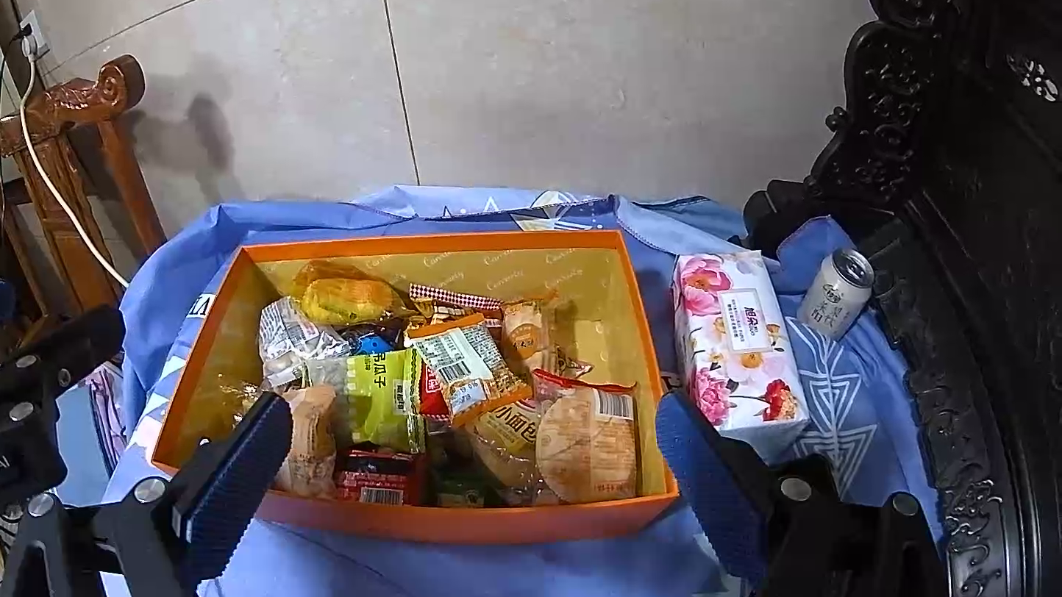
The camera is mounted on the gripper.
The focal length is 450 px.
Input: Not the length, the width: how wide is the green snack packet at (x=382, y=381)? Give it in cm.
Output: 5.3 centimetres
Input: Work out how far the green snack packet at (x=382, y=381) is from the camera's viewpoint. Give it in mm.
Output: 331 millimetres
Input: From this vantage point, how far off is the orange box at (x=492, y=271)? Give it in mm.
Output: 391 millimetres
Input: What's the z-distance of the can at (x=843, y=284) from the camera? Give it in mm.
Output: 327 millimetres
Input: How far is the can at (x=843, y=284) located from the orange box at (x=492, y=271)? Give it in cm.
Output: 34.2 centimetres
